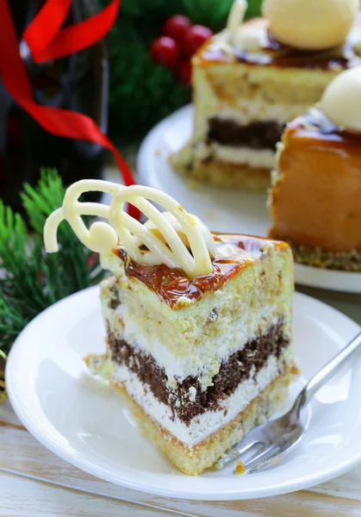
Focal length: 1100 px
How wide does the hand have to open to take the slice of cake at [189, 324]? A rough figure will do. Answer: 9 cm
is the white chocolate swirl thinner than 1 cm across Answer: no
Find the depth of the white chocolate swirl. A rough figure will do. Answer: 47 cm
